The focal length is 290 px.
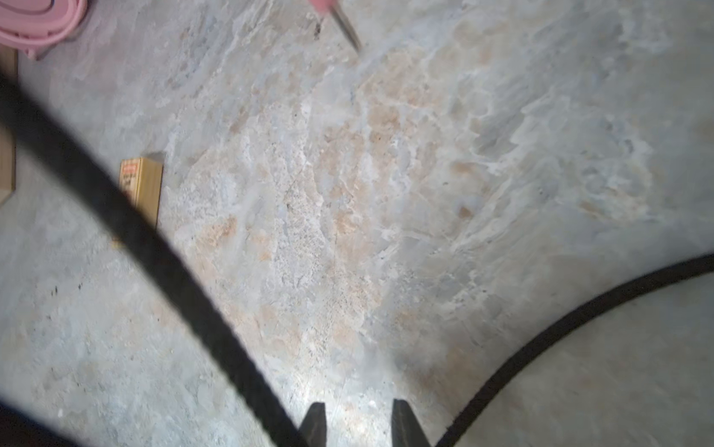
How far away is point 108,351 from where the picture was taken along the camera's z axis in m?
0.21

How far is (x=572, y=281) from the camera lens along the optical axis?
0.10m

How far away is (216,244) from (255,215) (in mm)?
34

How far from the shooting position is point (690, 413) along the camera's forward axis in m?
0.08

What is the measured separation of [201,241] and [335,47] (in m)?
0.13

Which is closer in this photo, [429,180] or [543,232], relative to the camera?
[543,232]

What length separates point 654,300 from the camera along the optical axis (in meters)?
0.09

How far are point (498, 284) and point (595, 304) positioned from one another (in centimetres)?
2.9

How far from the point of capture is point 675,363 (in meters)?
0.08

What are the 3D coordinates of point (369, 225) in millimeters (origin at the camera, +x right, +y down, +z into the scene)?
(5, 2, 134)

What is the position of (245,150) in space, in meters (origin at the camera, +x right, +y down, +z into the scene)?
(-0.067, -0.040, 0.179)

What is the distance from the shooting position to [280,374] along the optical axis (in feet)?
0.47

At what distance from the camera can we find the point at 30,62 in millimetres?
374

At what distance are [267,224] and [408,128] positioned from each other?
8.8 centimetres

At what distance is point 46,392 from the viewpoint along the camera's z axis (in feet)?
0.83

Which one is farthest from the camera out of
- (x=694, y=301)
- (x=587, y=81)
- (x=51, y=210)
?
(x=51, y=210)

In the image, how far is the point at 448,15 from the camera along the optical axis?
134 mm

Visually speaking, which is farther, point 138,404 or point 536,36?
point 138,404

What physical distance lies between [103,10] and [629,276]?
436mm

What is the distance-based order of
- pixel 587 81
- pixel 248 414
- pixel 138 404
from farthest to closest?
pixel 138 404 > pixel 248 414 > pixel 587 81

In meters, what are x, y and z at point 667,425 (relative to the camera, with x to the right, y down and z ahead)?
(0.092, 0.055, 0.079)

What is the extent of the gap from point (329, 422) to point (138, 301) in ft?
0.56

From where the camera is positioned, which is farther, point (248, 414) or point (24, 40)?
point (24, 40)
